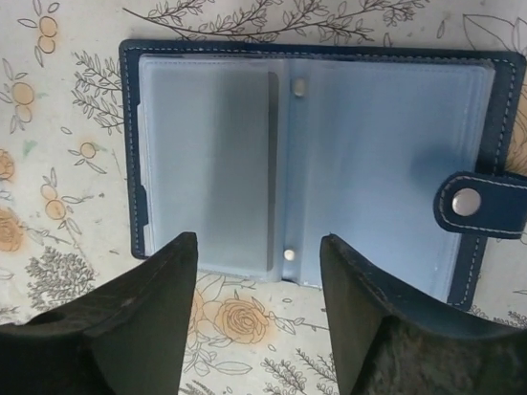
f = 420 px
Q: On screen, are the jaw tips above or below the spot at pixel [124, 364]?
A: above
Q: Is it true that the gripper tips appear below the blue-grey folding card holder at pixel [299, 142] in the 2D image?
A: yes
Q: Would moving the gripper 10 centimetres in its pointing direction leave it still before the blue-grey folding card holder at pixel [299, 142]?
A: no
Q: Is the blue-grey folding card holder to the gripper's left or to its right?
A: right
